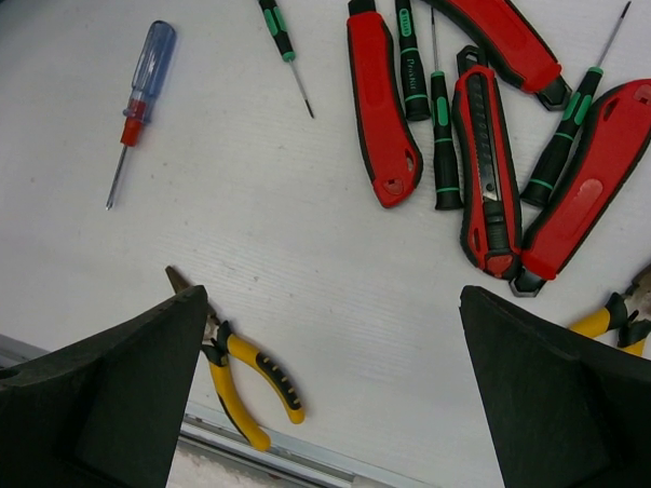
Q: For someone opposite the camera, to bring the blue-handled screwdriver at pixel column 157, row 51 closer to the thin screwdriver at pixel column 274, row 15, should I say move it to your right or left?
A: left
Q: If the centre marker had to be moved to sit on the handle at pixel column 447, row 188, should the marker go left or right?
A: right
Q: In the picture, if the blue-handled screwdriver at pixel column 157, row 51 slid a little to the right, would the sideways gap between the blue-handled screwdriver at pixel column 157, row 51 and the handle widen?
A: no
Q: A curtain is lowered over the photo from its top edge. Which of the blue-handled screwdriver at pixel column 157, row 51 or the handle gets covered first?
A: the blue-handled screwdriver
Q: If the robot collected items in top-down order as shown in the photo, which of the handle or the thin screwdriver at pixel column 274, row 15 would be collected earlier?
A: the thin screwdriver
